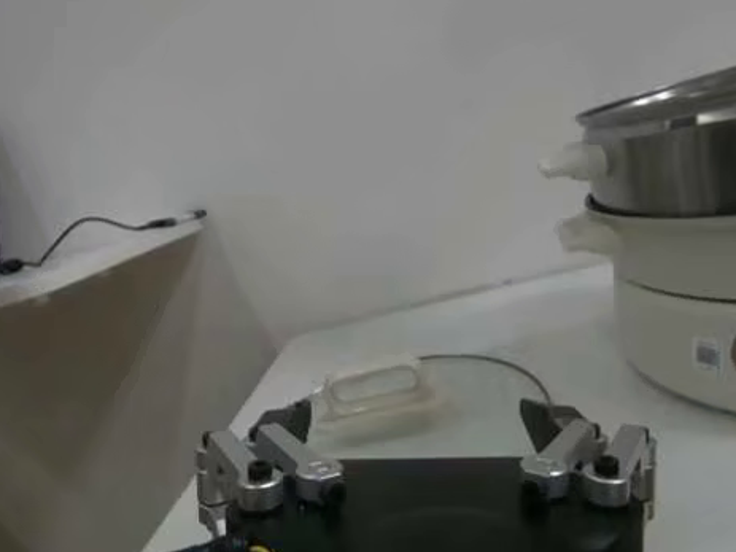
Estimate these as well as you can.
**Question:** What's the depth of the surface at [150, 285] in this frame?
A: 32.8 cm B: 20.5 cm C: 83.9 cm D: 52.4 cm
**Answer:** C: 83.9 cm

**Question:** how far away is the surface at [355, 204] from the camera in this shot
A: 41.4 cm B: 75.9 cm
**Answer:** B: 75.9 cm

**Question:** what is distance between the surface at [129, 220] and the surface at [355, 204]
A: 35.1 cm B: 63.4 cm
**Answer:** A: 35.1 cm

**Question:** For this image, determine the depth of the surface at [40, 379].
A: 91.7 cm B: 41.9 cm
**Answer:** A: 91.7 cm

**Question:** What's the z-distance of the surface at [129, 220] from the camera?
A: 81.4 cm B: 26.9 cm C: 46.8 cm
**Answer:** A: 81.4 cm

**Question:** distance from camera to the surface at [161, 388]?
A: 89.0 cm B: 47.9 cm
**Answer:** A: 89.0 cm

